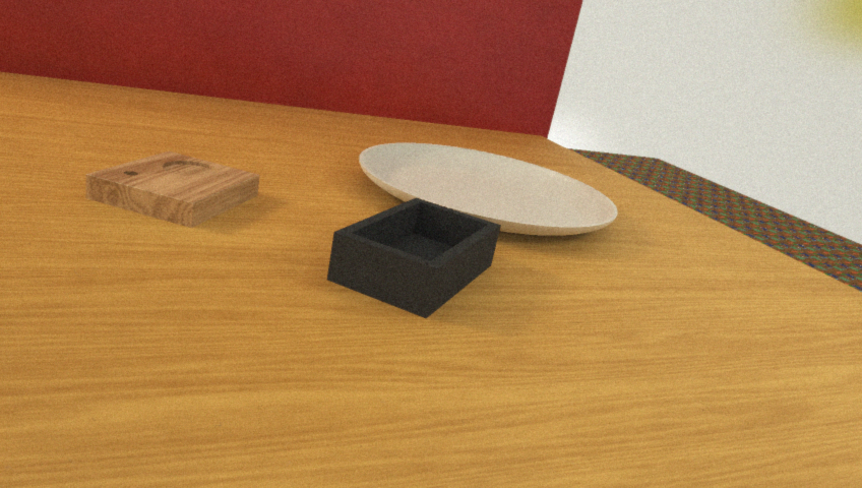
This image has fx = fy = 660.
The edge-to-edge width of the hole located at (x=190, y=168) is 4.2 cm.
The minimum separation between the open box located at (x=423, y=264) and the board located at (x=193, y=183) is 11.1 cm.
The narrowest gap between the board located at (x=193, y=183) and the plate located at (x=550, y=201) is 10.1 cm.
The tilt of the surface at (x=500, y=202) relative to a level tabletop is 0 deg.
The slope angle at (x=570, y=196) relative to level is 23 deg.
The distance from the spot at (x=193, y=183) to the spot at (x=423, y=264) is 20.7 cm.
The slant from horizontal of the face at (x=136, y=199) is 90 deg.
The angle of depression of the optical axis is 20 deg.
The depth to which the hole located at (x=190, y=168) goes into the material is 0.3 cm.
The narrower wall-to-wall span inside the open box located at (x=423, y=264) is 5.6 cm.
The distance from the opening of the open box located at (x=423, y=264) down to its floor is 2.6 cm.
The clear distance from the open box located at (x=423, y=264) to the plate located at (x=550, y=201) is 3.5 cm.
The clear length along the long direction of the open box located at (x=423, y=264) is 10.2 cm.
